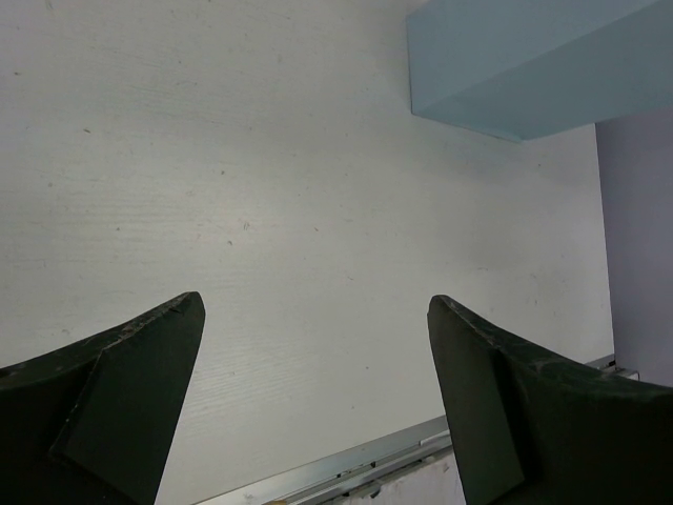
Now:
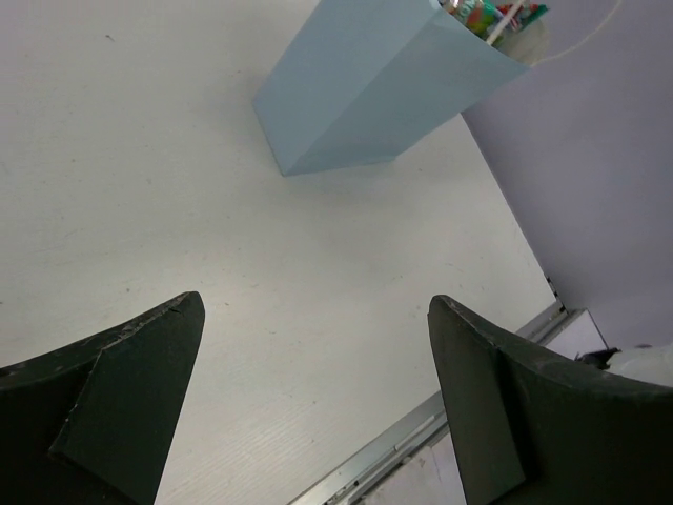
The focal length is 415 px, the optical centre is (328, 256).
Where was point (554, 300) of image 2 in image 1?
[612, 352]
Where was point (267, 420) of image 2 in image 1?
[317, 369]
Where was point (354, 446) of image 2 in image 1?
[389, 428]
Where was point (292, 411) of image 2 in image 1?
[343, 370]
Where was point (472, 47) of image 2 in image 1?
out of view
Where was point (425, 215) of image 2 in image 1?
[529, 214]
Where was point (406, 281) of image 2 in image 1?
[490, 276]
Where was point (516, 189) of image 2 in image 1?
[618, 224]
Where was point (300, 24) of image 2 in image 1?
out of view
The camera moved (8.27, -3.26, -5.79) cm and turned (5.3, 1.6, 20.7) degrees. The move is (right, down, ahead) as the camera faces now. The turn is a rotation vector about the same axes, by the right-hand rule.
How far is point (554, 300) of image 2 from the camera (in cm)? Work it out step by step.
In image 1: (612, 352)
Lens distortion: small
With the camera's turn undone = (612, 352) rotated by (-5.3, -1.6, -20.7) degrees = (621, 285)
Parallax in x = 621 - 554 = 67 px
Pixels from centre = 621 - 328 = 293 px
Depth = (focal length * move right - pixels from centre * move ahead) / parallax = (415 * 8.27 - 293 * (-5.79)) / 67 = (3432.05 - (-1696.47)) / 67 = 5128.52 / 67 = 76.5 cm
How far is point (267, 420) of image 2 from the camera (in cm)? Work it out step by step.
In image 1: (317, 369)
Lens distortion: small
With the camera's turn undone = (317, 369) rotated by (-5.3, -1.6, -20.7) degrees = (354, 409)
Parallax in x = 354 - 267 = 87 px
Pixels from centre = 354 - 328 = 26 px
Depth = (focal length * move right - pixels from centre * move ahead) / parallax = (415 * 8.27 - 26 * (-5.79)) / 87 = (3432.05 - (-150.54)) / 87 = 3582.59 / 87 = 41.2 cm
